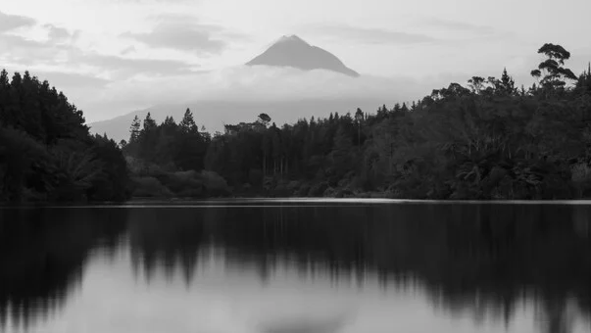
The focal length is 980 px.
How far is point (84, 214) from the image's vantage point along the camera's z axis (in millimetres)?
40916

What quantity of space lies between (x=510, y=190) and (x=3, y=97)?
39.8m

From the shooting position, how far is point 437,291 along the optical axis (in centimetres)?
1255

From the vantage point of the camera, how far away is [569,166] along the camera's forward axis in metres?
80.9

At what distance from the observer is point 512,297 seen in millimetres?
11762

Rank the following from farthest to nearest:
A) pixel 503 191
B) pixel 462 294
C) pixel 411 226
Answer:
pixel 503 191
pixel 411 226
pixel 462 294

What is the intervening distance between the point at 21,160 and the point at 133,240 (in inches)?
1812

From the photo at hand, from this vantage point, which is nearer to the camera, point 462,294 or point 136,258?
point 462,294

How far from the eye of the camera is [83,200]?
241ft

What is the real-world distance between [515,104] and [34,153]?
3851 cm

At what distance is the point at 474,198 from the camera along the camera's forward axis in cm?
7702

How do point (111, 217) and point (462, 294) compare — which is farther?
point (111, 217)

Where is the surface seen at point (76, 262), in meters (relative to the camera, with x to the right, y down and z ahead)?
(-3.69, 1.63, 16.42)

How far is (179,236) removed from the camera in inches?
969

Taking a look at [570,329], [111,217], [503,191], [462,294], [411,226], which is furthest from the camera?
[503,191]

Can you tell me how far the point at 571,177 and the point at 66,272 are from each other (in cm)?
6931

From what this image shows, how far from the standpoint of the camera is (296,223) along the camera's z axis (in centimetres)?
3205

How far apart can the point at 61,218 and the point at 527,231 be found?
1692 cm

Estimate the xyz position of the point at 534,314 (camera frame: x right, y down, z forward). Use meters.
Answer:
(2.48, 1.54, 10.28)

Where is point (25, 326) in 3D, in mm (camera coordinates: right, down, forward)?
(-2543, 1513, 9159)

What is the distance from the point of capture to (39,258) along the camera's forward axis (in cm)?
1711

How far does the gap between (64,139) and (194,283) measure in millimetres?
67578

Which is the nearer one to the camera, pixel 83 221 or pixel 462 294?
pixel 462 294
